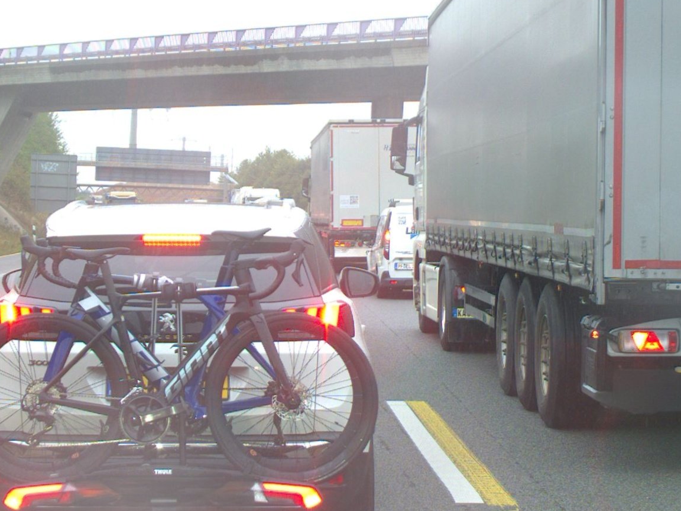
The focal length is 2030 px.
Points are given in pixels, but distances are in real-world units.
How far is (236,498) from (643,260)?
4.43 metres

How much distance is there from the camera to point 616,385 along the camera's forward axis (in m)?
11.6

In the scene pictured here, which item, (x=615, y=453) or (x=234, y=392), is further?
(x=615, y=453)

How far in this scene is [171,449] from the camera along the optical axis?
7866 mm

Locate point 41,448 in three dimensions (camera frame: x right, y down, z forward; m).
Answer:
(-1.15, 0.74, 7.78)

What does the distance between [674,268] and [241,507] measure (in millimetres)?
4411

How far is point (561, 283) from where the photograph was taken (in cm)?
1167

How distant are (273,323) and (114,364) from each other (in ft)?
2.10

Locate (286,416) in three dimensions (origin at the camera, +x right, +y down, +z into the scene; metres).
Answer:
(-0.21, 0.63, 8.03)

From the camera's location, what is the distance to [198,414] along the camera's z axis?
787cm

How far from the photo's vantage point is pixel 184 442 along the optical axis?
7.86 m

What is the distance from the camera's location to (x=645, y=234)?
38.0 ft

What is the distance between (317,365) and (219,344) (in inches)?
23.0

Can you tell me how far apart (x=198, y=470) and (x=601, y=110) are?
15.5 ft

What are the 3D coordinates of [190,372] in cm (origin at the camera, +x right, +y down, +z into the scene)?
(-60, 46, 808)

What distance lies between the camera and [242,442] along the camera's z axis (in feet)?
25.9

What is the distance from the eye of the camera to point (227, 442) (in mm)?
7861

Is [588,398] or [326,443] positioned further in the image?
[588,398]

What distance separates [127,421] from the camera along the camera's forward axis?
25.7ft

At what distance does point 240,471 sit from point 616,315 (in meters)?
4.34
